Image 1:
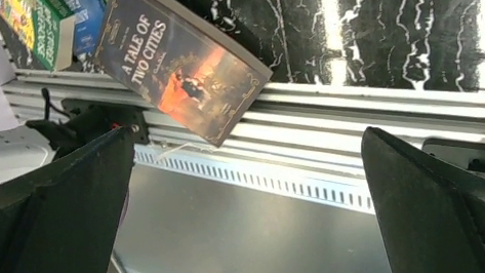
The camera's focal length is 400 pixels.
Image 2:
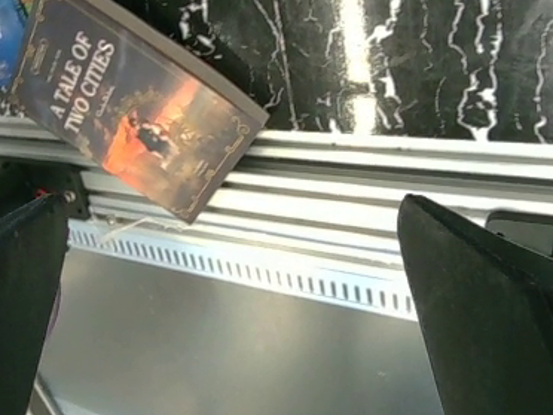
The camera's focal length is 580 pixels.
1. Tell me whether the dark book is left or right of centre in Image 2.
left
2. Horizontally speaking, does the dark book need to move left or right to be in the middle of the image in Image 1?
right
